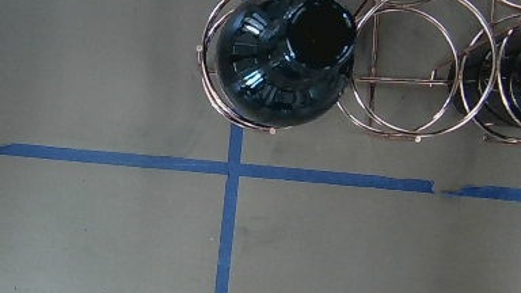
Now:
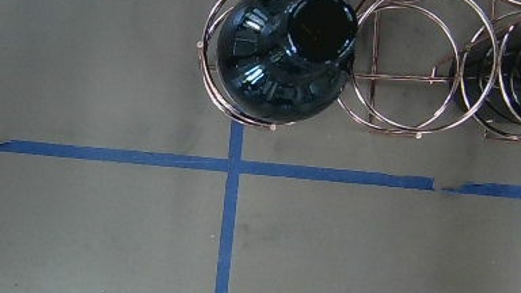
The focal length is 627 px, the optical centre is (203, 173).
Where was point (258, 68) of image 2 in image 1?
[257, 72]
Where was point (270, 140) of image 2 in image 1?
[270, 143]
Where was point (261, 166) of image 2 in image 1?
[260, 168]
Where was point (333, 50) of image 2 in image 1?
[332, 56]
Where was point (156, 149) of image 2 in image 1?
[156, 152]
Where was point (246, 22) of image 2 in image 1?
[245, 26]
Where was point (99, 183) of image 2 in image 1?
[99, 186]
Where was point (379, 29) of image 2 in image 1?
[378, 31]
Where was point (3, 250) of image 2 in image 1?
[2, 253]
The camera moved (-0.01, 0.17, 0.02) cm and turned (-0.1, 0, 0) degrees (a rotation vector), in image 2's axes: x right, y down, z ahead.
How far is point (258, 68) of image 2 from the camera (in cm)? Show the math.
In image 1: (257, 72)
Lens distortion: small
Without the rotation = (257, 72) rotated by (0.1, 0, 0) degrees = (257, 71)
Disparity in y = 71 - 68 = 3 px, too small to triangulate
Depth ≈ 30.2 cm
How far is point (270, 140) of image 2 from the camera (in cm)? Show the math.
In image 1: (270, 143)
Lens distortion: small
Without the rotation = (270, 143) rotated by (0.1, 0, 0) degrees = (270, 142)
Disparity in y = 142 - 140 = 2 px, too small to triangulate
Depth ≈ 48.2 cm
